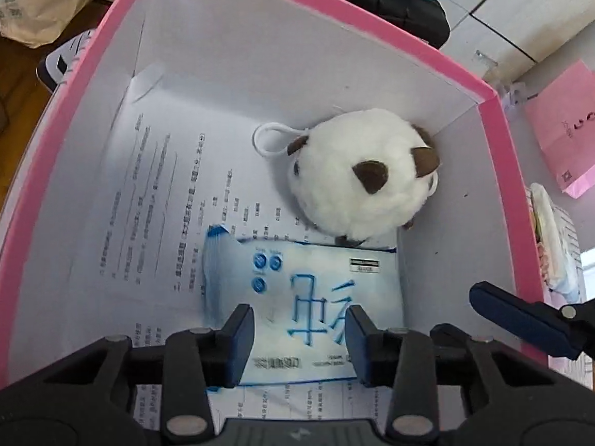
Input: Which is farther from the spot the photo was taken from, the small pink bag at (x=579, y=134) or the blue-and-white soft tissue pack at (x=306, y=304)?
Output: I think the small pink bag.
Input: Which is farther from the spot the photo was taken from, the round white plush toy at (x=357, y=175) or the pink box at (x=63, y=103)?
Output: I think the round white plush toy.
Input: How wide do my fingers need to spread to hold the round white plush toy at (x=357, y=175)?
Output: 8.0 cm
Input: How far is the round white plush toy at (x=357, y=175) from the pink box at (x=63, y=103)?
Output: ~13.5 cm
